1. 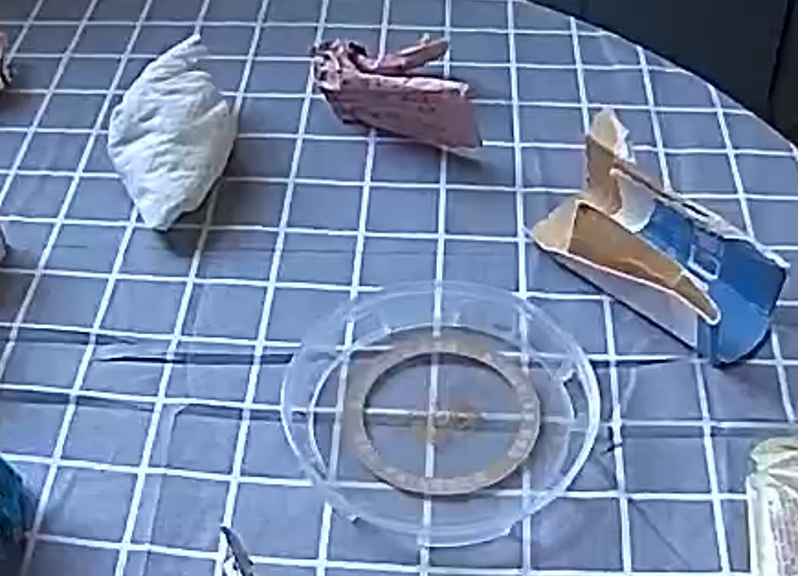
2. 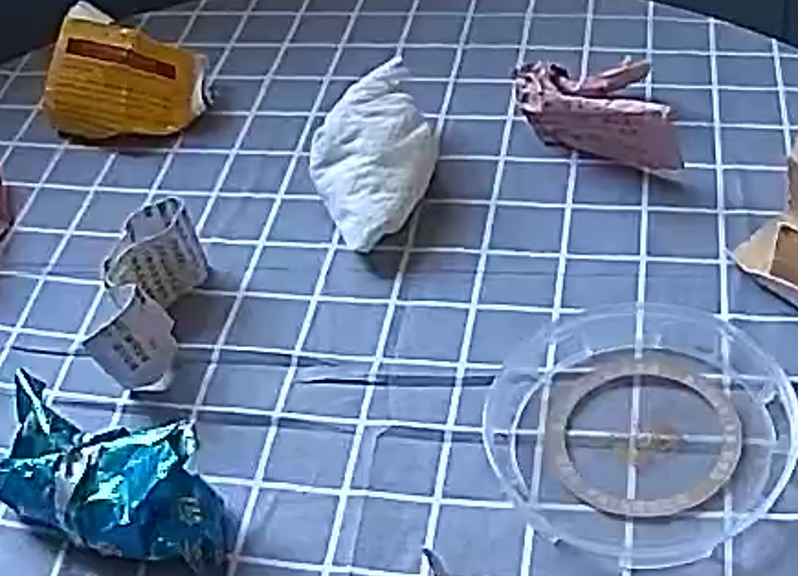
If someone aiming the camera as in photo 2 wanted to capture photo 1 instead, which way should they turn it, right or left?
right

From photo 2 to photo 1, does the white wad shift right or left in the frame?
left

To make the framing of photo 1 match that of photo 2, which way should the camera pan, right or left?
left

